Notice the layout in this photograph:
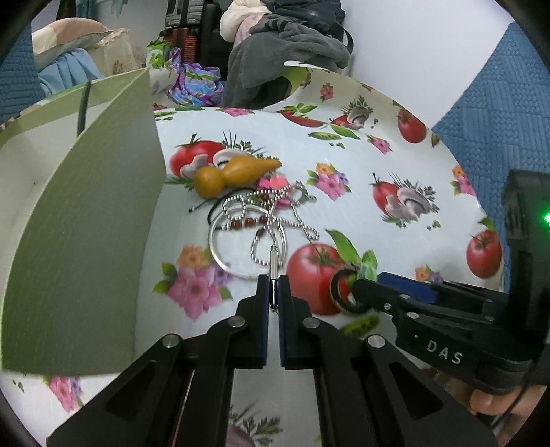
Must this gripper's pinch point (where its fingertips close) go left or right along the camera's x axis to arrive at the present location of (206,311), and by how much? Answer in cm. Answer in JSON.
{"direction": "left", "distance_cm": 4.6}

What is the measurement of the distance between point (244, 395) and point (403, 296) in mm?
124

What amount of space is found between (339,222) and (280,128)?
15.3cm

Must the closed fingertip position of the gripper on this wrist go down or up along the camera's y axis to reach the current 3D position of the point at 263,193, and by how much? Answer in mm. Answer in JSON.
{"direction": "up", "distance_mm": 65}

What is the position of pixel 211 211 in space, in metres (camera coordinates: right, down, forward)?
(-0.051, -0.013, 0.173)

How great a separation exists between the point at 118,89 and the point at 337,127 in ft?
0.994

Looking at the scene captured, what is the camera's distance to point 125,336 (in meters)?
0.096

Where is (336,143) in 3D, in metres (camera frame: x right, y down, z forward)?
(0.091, -0.119, 0.277)

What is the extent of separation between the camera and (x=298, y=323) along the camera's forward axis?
7.6 cm

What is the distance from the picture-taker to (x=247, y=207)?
18.3cm

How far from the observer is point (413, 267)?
0.202 m

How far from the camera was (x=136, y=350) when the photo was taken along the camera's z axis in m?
0.104

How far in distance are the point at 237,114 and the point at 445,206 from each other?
0.327 m

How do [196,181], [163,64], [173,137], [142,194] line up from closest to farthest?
[142,194], [196,181], [173,137], [163,64]

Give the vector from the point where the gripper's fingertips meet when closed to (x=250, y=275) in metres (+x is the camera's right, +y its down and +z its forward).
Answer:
(-0.016, 0.002, 0.025)

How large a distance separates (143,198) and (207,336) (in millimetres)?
114

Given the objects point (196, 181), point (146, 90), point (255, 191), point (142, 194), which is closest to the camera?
point (146, 90)

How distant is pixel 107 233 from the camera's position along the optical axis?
84mm

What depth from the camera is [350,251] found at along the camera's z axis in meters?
0.195

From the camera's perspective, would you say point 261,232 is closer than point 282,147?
Yes

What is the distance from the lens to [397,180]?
27.3 cm

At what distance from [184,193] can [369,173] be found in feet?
0.777

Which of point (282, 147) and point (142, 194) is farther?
point (282, 147)

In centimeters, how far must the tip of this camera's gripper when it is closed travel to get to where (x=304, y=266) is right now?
5.0

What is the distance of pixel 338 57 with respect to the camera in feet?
1.423

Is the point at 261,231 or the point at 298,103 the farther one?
the point at 298,103

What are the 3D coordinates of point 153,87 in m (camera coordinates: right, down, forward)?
(-0.284, -0.332, 0.360)
